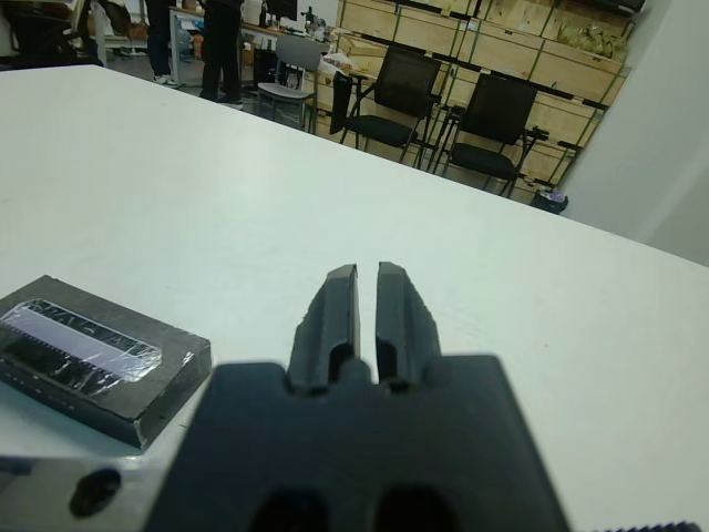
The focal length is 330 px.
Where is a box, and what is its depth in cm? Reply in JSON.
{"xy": [106, 390], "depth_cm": 15.5}
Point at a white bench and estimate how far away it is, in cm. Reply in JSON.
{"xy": [554, 309], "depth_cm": 34.0}
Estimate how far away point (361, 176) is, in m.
0.522
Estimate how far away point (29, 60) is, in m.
1.687
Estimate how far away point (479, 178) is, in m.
2.498
